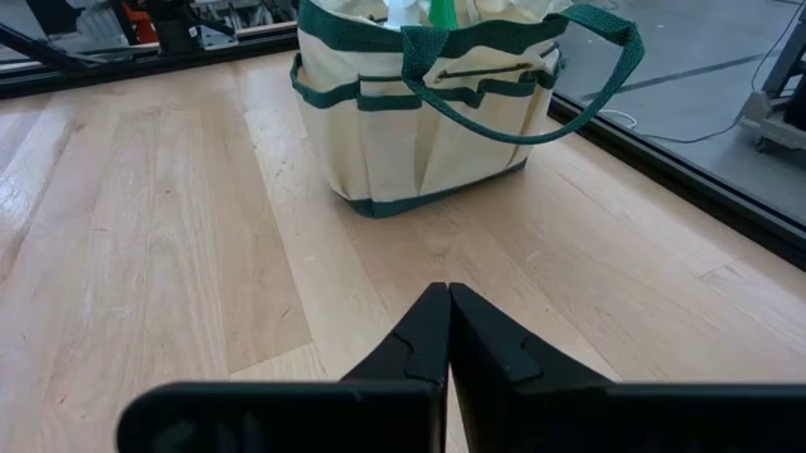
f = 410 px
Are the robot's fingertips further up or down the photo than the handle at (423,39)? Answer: down
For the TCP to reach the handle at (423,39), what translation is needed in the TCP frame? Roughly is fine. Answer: left by 1 mm / up by 74 mm / forward by 136 mm
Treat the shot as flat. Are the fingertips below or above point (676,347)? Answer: above
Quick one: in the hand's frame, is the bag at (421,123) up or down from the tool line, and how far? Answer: up by 26 mm
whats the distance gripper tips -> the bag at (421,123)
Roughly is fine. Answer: 181 mm
